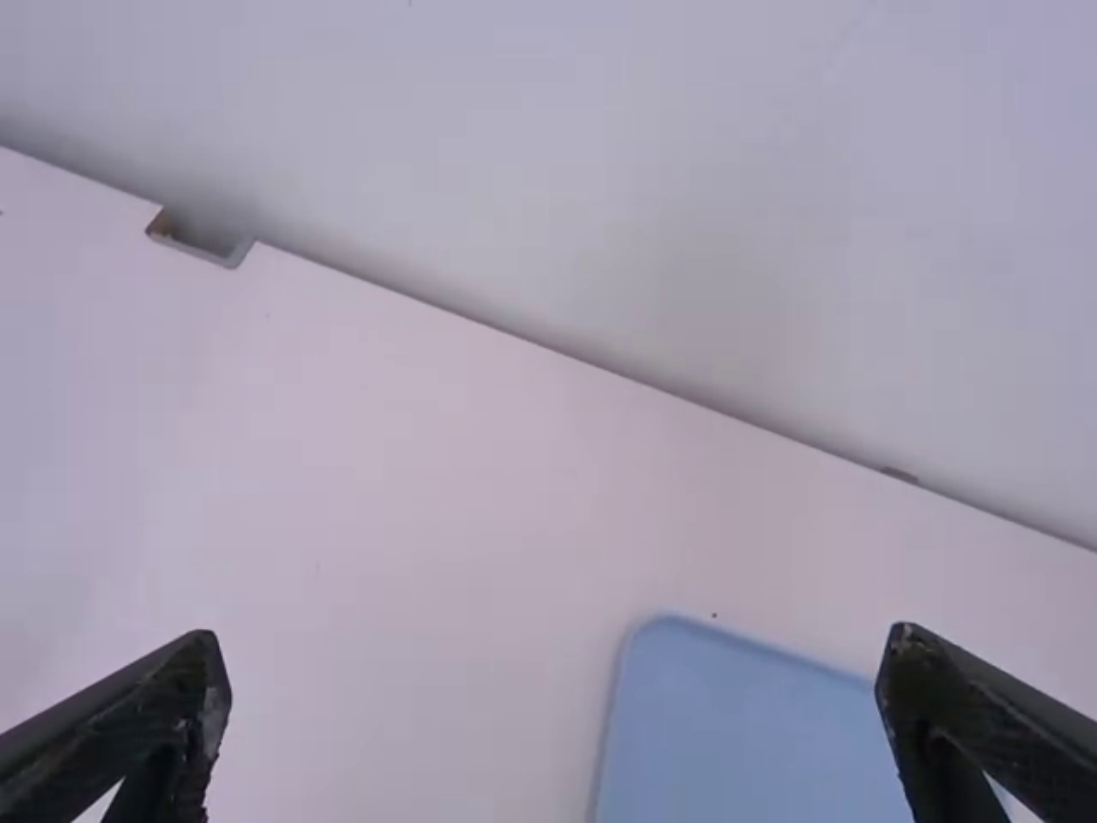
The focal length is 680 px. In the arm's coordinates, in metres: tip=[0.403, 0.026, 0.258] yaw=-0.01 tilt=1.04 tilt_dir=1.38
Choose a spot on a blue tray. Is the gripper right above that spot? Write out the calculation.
Blue tray: pixel (729, 729)
Where the gripper would land: (383, 789)
Offset right in the picture ≈ 0.199 m
Offset up in the picture ≈ 0.035 m
Picture right, in the arm's axes = (cos(yaw), sin(yaw)) = (cos(-0.01), sin(-0.01)) = (1.000, -0.010)
Picture up, in the arm's axes = (-sin(yaw), cos(yaw)) = (0.010, 1.000)
Move = offset right × picture right + offset up × picture up = 0.199 × (1.000, -0.010) + 0.035 × (0.010, 1.000) = (0.199, 0.033) m
Target = tip + move = (0.403, 0.026) + (0.199, 0.033) = (0.602, 0.059) m
Distance to move = √(0.199² + 0.033²) = 0.202 m
Lined up (within 0.02 m)? 0.202 ≥ 0.02, so no
